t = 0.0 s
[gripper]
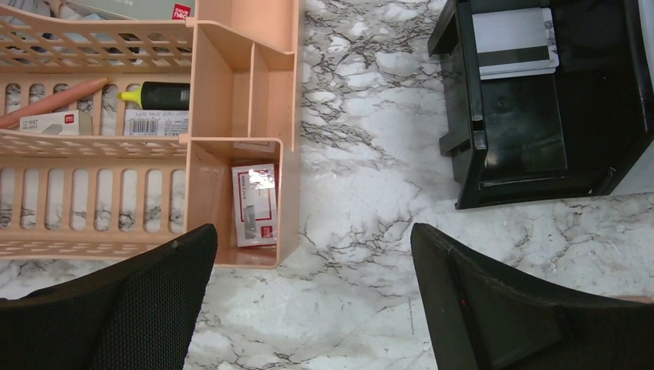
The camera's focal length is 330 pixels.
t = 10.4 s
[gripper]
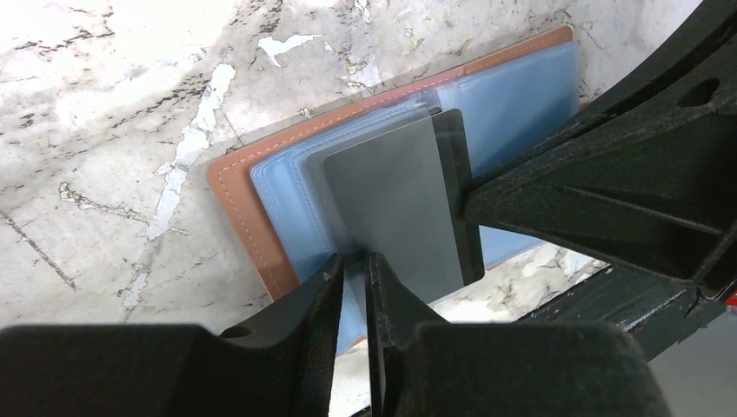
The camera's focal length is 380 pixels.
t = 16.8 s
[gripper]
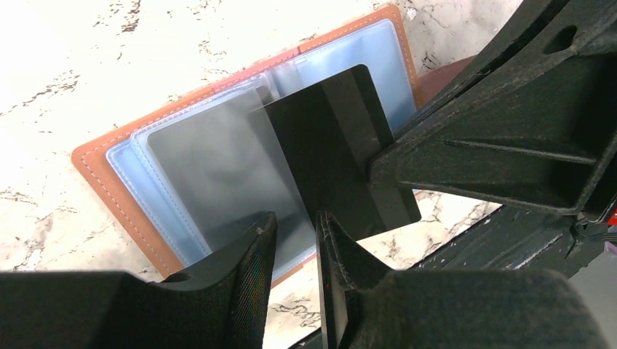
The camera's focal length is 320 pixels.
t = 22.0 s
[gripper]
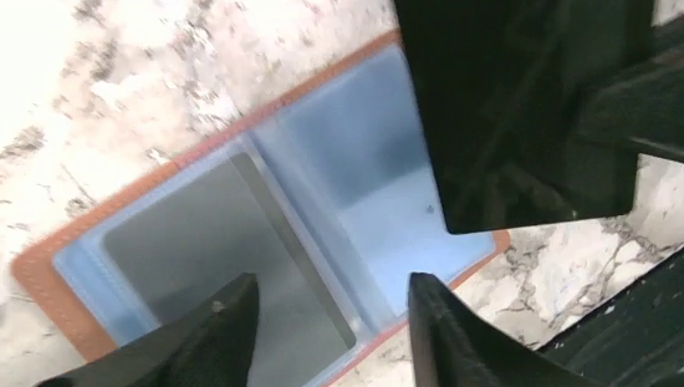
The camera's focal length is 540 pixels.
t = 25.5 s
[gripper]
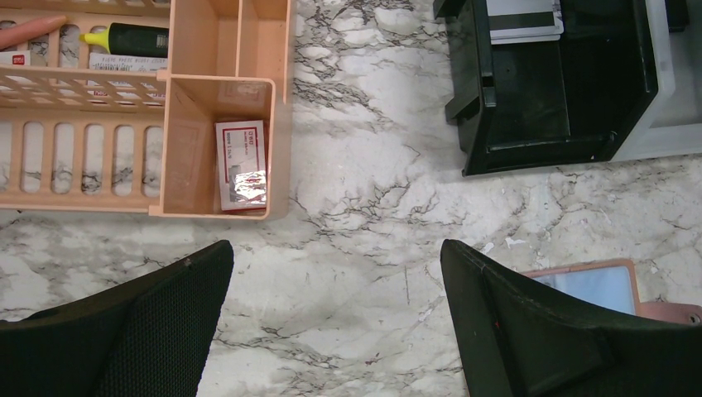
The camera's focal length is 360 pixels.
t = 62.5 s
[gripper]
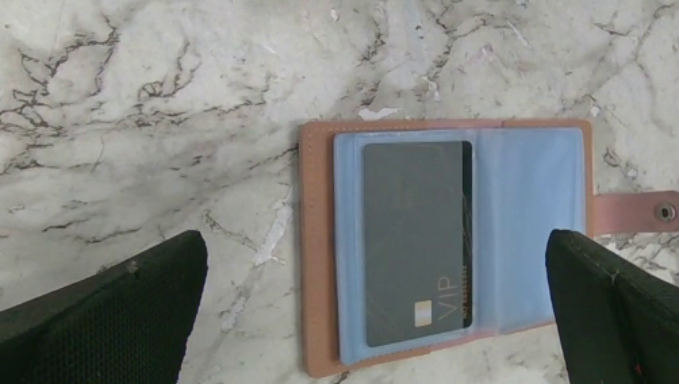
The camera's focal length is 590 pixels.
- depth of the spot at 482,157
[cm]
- Approx. 26.2 centimetres.
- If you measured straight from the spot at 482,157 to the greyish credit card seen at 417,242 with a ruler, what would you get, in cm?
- Approx. 5.0 centimetres.
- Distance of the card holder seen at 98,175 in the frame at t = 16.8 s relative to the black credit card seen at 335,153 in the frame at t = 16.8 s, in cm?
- Approx. 9.8 centimetres.
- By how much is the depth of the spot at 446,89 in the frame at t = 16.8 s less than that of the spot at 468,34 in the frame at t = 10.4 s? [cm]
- 2.1 centimetres.
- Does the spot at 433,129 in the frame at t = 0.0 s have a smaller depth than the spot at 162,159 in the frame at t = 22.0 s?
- No.
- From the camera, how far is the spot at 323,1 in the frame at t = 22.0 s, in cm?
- Approx. 19.8 centimetres.
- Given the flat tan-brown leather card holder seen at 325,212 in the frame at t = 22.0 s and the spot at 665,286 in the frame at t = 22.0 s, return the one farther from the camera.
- The spot at 665,286 in the frame at t = 22.0 s.
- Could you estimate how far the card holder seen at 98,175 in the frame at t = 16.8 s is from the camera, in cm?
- Approx. 12.4 centimetres.
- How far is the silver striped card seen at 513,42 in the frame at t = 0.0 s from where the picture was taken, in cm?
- Approx. 28.8 centimetres.
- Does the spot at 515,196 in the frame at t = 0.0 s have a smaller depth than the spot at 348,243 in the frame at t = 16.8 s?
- No.
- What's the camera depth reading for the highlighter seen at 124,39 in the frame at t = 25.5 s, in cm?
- Approx. 27.5 centimetres.
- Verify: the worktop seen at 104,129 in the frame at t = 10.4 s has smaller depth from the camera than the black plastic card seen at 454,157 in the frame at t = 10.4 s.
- Yes.
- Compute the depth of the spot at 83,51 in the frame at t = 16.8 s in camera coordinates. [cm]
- Approx. 11.4 centimetres.
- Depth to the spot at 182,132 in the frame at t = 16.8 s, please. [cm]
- Approx. 12.7 centimetres.
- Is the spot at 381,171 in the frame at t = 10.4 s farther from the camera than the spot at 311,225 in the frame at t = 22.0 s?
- No.
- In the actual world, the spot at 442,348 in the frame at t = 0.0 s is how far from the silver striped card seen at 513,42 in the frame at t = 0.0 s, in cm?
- Approx. 28.0 centimetres.
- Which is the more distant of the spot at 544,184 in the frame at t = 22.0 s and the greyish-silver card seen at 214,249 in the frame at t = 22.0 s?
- The greyish-silver card seen at 214,249 in the frame at t = 22.0 s.
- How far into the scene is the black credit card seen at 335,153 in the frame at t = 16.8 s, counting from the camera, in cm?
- Approx. 14.4 centimetres.
